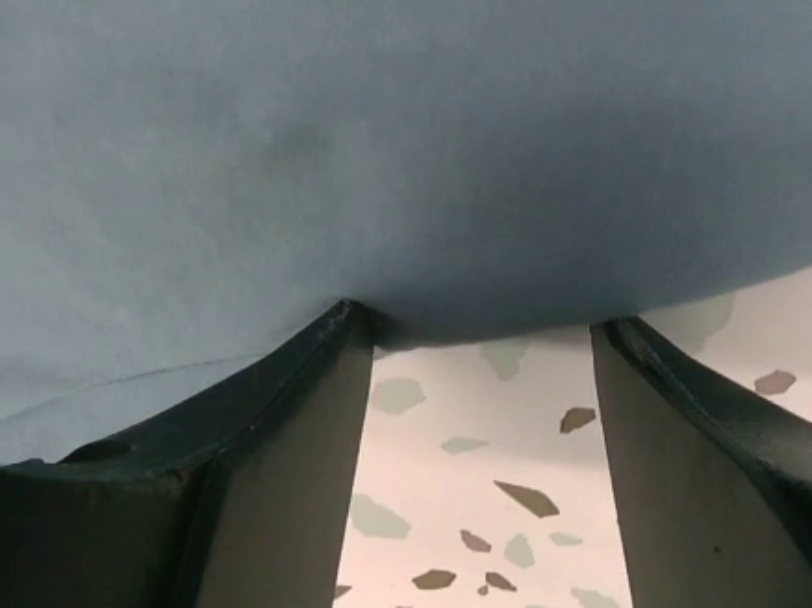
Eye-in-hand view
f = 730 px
Q1. How far away along the pointing direction is the blue cloth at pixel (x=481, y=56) from the gripper fingertips? In centimeters, please.
A1. About 1.9 cm.

